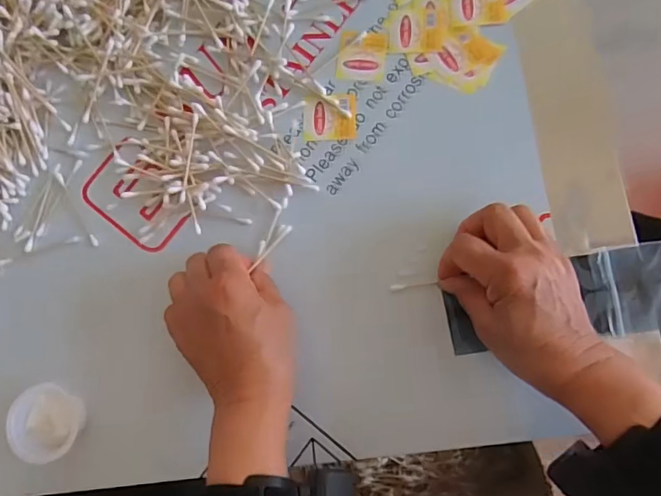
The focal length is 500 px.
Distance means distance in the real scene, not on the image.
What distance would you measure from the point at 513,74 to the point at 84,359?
0.417 metres

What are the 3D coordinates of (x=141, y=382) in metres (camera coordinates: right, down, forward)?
(-0.152, 0.108, 0.400)

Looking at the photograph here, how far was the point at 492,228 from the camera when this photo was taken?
341 millimetres

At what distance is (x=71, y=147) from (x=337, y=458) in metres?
0.335

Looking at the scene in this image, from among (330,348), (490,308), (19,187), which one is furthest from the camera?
(19,187)

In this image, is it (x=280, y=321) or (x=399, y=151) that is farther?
(x=399, y=151)

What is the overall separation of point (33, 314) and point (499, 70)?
0.428 m

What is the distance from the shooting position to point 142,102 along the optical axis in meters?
0.423

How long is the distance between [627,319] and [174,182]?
0.352 metres

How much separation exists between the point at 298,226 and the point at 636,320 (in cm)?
25.6

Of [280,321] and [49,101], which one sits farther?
[49,101]

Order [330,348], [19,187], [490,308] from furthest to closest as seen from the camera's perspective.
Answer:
[19,187] > [330,348] > [490,308]

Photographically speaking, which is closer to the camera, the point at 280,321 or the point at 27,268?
the point at 280,321

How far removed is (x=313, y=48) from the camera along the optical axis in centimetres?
42.3

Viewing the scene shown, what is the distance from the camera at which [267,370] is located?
0.313 meters

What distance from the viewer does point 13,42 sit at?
416 millimetres

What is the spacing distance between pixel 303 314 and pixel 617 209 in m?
0.251

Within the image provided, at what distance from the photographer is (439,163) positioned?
40.1cm

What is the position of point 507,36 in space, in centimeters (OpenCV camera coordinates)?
(14.4, -17.2, 40.4)

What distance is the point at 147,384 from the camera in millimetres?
398

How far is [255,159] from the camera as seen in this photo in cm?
39.5

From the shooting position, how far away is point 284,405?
0.316 meters

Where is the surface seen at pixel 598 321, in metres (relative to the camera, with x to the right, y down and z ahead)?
(0.195, 0.054, 0.362)
